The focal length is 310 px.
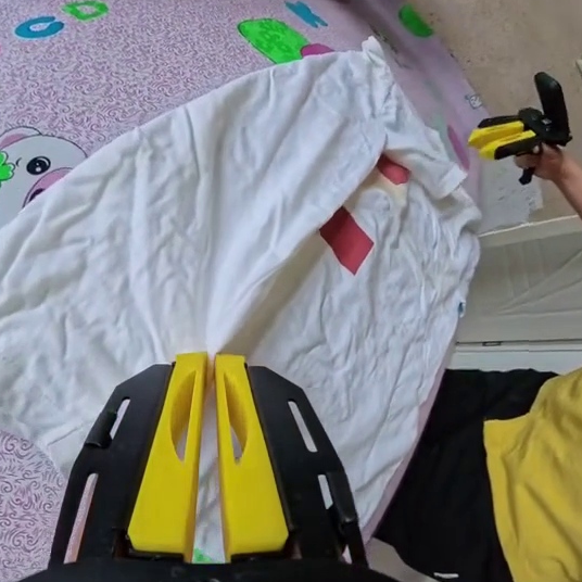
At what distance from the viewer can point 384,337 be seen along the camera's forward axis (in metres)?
0.29

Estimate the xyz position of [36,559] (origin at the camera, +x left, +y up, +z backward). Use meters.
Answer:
(0.134, -0.142, -0.080)

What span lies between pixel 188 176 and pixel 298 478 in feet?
0.57

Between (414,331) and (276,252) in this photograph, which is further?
(414,331)

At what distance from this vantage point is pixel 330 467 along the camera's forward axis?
0.07 meters

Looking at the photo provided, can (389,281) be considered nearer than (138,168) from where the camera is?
No

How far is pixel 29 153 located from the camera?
0.13 m

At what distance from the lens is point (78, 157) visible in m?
0.15

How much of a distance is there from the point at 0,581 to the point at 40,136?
27.4 centimetres

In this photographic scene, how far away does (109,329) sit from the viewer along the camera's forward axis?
0.458ft

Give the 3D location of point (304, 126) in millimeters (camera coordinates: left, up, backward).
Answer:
(-18, 150, -267)

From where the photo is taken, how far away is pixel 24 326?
11.2cm

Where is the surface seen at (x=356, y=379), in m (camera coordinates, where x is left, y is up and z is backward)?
(-0.058, -0.073, -0.253)

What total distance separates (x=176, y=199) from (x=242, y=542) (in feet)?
0.57

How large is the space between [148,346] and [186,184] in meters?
0.10

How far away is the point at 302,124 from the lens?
267 millimetres

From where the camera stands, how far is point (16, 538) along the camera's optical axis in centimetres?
7.8

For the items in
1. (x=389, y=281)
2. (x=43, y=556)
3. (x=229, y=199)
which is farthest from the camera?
(x=389, y=281)

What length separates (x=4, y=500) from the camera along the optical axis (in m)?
0.08

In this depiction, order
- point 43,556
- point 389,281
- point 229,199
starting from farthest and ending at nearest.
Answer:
point 389,281, point 229,199, point 43,556

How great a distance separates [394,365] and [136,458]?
0.27 meters

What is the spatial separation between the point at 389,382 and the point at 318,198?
177 millimetres

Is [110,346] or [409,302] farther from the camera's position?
[409,302]
